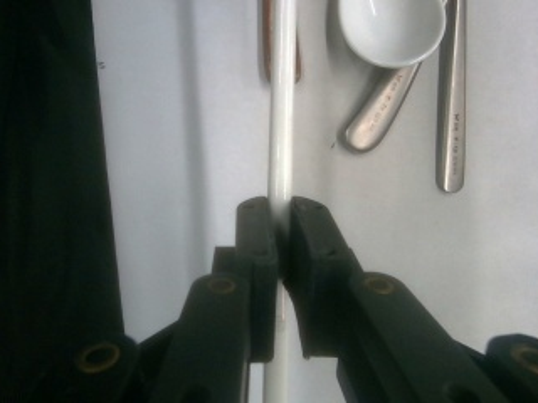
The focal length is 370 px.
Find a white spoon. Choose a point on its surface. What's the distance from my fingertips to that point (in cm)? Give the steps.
Where the fingertips would meet: at (275, 223), depth ≈ 11.2 cm
White spoon: at (394, 29), depth ≈ 15.5 cm
Ahead = object depth − fingertip depth = 15.5 − 11.2 = 4.3 cm
Right of the fingertips ≈ 5.4 cm
Down from the fingertips ≈ -8.0 cm
Total distance = √(ahead² + right² + down²) = √(4.3² + 5.4² + (-8.0)²) = 10.6 cm
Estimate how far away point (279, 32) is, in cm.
8.1
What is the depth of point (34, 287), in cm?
18.9
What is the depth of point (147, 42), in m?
0.155
